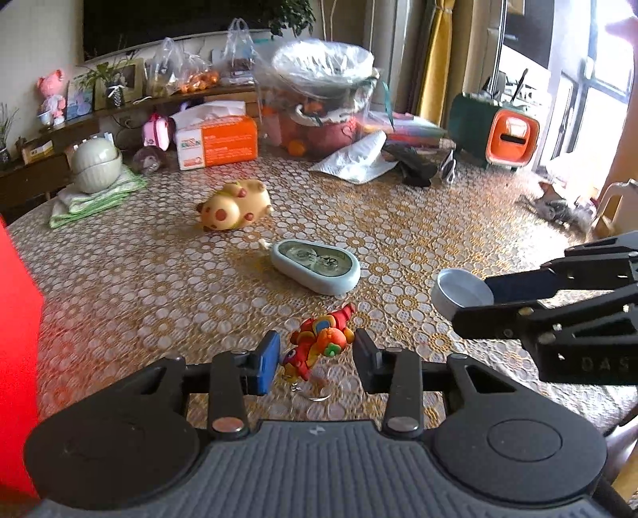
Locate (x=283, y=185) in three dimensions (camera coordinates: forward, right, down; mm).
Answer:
(396, -44, -109)

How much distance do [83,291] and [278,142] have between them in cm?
38.0

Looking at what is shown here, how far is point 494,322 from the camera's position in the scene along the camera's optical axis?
0.119 meters

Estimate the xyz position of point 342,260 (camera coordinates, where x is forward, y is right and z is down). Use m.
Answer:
(0.256, 0.022, -0.004)

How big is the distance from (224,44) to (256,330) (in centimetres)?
179.0

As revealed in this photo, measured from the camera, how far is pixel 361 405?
0.172m

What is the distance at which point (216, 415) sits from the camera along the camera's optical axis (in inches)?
2.43

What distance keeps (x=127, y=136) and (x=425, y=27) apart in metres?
1.815

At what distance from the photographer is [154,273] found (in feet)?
0.824

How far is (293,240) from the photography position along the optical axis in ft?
0.894

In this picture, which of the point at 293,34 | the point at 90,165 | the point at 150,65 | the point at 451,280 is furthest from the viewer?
the point at 293,34

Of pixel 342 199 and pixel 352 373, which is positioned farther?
pixel 342 199

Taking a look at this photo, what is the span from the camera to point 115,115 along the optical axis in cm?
131.1

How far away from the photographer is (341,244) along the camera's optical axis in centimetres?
30.0

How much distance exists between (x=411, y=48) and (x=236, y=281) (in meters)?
1.666

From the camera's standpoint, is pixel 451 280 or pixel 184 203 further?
pixel 184 203

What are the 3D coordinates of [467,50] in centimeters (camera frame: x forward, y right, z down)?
(110.3, 78.8, -112.2)

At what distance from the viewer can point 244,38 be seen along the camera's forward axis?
1.245 meters

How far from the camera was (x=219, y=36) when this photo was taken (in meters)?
1.270

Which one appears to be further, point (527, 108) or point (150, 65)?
point (527, 108)

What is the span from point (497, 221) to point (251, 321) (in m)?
0.355

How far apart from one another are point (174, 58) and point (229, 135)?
1267 mm

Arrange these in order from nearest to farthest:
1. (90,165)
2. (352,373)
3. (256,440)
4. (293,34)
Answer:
(256,440)
(352,373)
(90,165)
(293,34)
